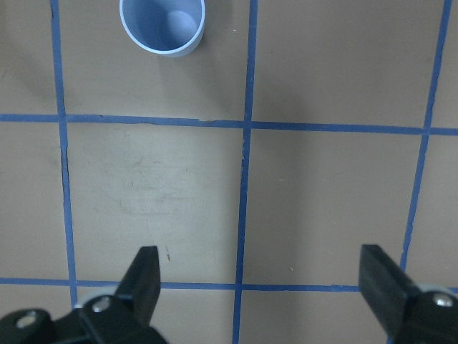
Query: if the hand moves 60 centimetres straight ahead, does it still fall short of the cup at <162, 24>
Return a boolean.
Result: false
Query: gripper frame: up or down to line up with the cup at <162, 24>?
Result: Go up.
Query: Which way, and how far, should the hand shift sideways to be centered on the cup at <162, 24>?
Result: Estimate: 4 inches to the left.
